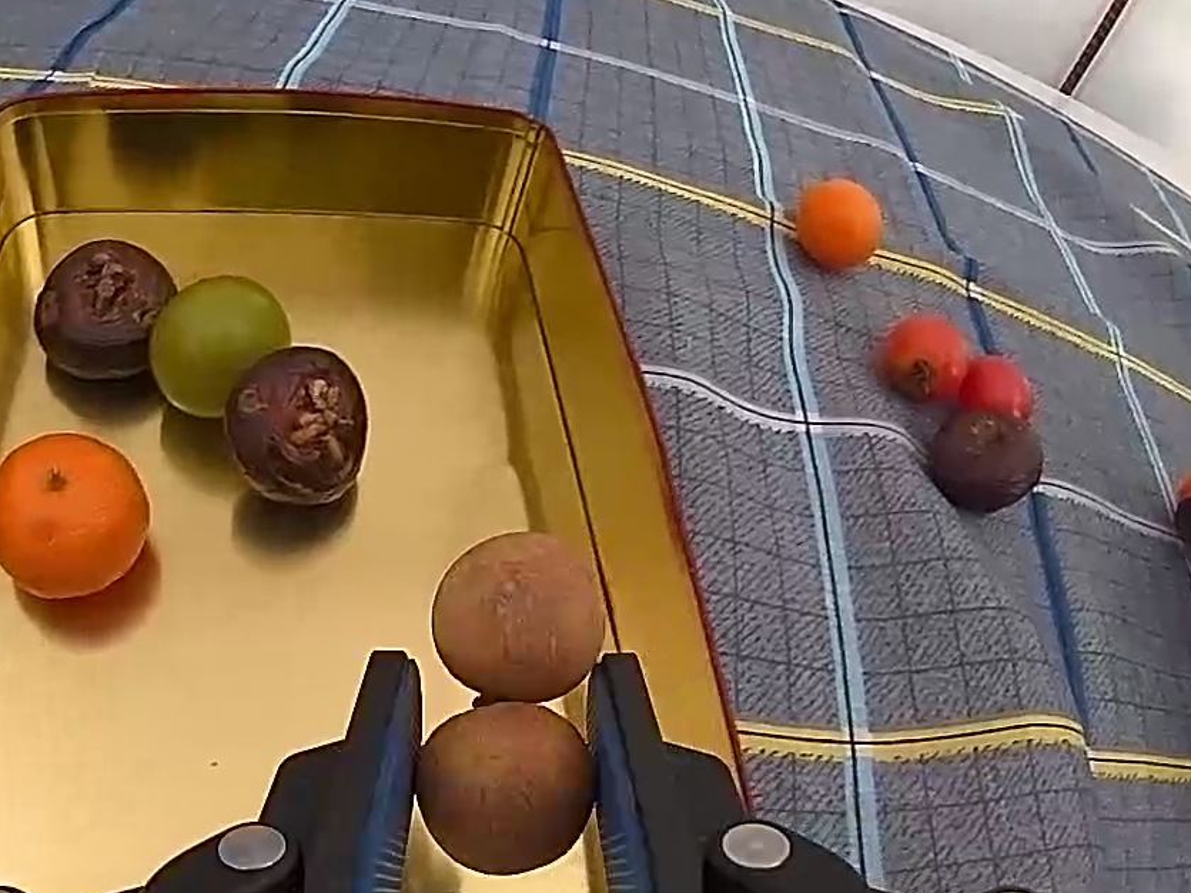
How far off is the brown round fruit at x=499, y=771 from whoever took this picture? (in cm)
Depth: 9.9 cm.

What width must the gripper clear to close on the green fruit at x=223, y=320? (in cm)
3.7 cm wide.

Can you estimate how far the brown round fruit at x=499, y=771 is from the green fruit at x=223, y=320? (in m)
Estimated: 0.146 m.

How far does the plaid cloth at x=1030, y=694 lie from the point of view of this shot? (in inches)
The depth is 8.4 in.

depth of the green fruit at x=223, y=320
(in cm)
It's about 20.6 cm away.

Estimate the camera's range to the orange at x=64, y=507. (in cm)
Roughly 17.1 cm.

